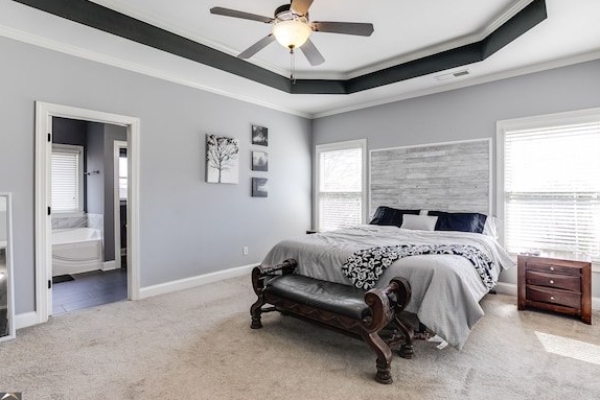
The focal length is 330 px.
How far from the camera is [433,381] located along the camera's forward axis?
2.18 metres

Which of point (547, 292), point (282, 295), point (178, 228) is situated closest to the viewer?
point (282, 295)

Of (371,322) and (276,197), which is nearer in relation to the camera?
(371,322)

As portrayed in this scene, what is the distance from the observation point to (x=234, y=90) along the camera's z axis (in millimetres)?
4557

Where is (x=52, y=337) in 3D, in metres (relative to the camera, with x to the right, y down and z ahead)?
(-2.10, 1.17, 2.74)

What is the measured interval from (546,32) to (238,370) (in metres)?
3.89

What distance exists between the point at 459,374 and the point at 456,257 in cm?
86

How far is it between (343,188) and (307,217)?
0.89 m

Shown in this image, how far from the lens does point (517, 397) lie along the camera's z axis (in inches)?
80.0

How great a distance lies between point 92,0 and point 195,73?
130 centimetres

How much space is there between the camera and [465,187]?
4393 millimetres

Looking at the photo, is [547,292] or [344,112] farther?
[344,112]

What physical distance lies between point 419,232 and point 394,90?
2.10 metres

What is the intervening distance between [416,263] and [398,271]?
15 centimetres

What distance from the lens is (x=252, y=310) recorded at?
9.92 feet

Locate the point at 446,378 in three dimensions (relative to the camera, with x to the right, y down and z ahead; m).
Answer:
(0.97, 1.18, 2.22)

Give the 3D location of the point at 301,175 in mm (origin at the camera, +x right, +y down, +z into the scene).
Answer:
(21, -442, 5936)

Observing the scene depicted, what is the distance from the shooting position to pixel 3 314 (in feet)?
8.81

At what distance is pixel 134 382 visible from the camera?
2118mm

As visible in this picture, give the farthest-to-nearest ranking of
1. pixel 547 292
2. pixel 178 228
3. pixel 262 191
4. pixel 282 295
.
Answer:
pixel 262 191
pixel 178 228
pixel 547 292
pixel 282 295

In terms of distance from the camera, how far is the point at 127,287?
168 inches

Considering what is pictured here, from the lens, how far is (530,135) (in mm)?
3947

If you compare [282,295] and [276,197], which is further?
[276,197]
